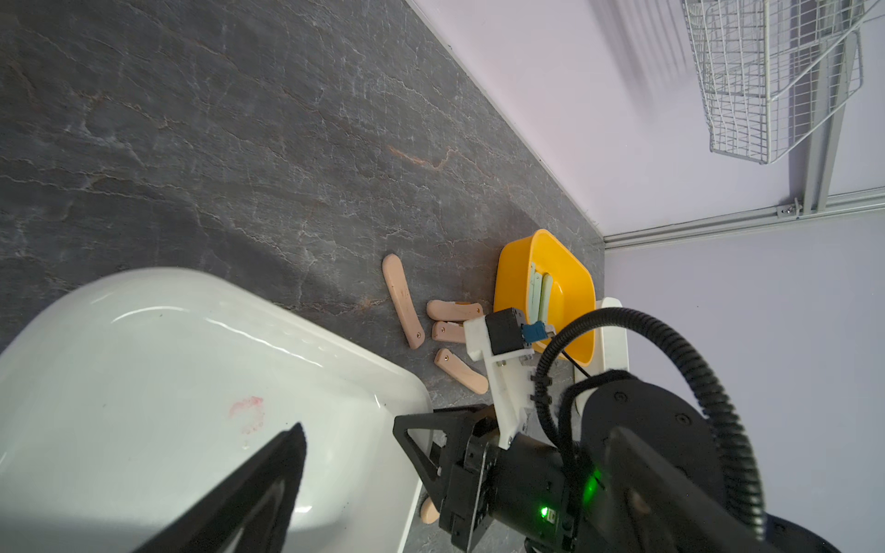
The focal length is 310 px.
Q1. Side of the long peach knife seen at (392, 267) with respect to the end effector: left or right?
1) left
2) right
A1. 1) left

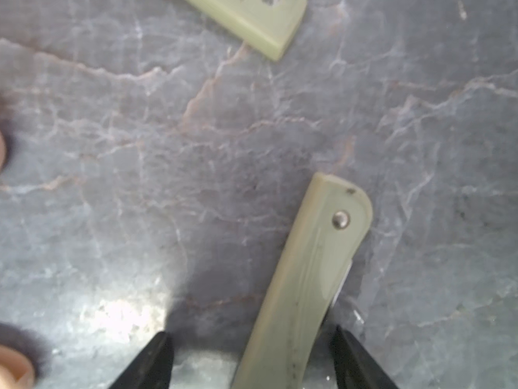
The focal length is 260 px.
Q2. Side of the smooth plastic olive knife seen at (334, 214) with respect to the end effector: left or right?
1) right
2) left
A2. 1) right

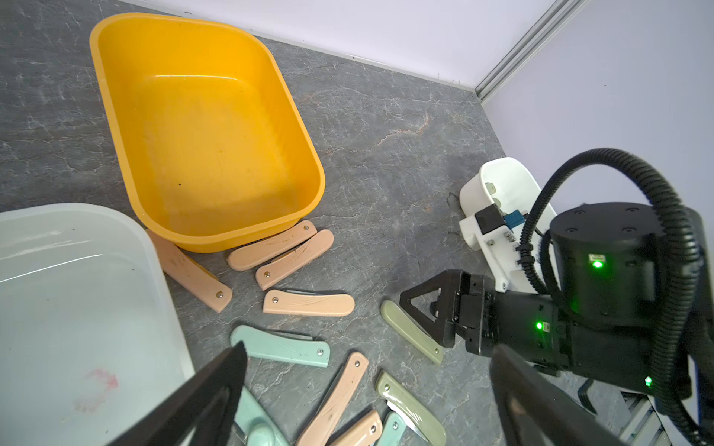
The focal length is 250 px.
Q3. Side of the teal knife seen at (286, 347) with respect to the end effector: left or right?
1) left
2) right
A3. 1) left

